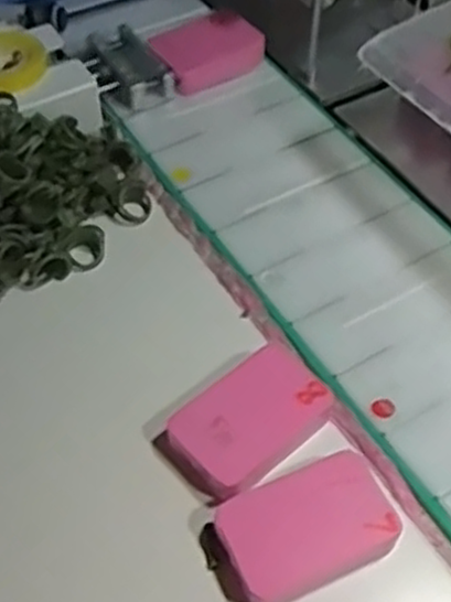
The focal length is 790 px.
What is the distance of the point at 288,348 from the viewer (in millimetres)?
396

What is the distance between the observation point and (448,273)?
43.1 cm

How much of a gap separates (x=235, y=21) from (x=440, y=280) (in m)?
0.24

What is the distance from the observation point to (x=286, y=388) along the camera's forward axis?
0.37m

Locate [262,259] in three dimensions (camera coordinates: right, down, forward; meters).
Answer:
(0.021, -0.022, 0.434)

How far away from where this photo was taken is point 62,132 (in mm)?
469

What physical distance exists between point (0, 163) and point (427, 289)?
23.9cm

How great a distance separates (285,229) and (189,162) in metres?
0.08

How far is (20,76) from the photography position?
0.47 meters

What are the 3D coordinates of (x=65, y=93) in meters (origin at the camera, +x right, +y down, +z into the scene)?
(-0.094, -0.122, 0.471)

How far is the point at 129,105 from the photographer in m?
0.50

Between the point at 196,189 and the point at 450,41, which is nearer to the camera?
the point at 450,41

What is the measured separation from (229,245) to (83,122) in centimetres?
12.0

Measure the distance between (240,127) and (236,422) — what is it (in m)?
0.22

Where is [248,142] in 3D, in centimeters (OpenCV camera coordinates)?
(1.5, -9.8, 49.9)

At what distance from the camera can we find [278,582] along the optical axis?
0.32m

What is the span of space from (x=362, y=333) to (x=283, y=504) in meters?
0.11

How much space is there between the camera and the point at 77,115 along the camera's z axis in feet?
1.56

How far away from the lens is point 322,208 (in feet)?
1.50
